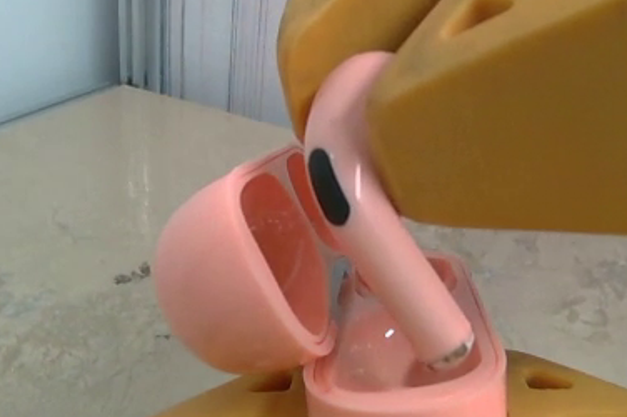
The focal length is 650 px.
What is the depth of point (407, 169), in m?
0.063
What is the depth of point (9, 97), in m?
0.775
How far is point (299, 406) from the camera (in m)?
0.072
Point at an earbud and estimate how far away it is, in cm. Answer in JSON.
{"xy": [372, 236], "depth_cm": 6.4}
